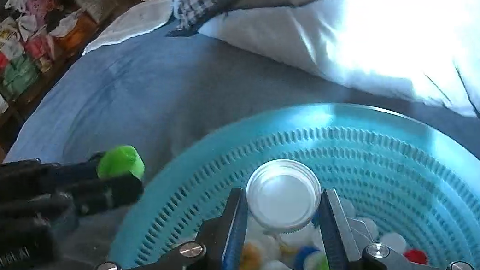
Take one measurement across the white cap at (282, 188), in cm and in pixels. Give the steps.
Real size ~ 3.1 cm
Edge pixels: (276, 160), (292, 231)
Apparent size = sqrt((292 - 276)**2 + (231 - 160)**2) = 73 px
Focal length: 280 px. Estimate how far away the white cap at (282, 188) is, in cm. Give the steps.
Depth = focal length * real size / apparent size = 280 * 3.1 / 73 = 11.9 cm
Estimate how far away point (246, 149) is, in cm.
29.2
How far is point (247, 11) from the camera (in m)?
0.76
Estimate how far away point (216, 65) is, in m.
0.65
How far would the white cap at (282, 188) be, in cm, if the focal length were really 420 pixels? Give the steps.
Depth = focal length * real size / apparent size = 420 * 3.1 / 73 = 17.8 cm
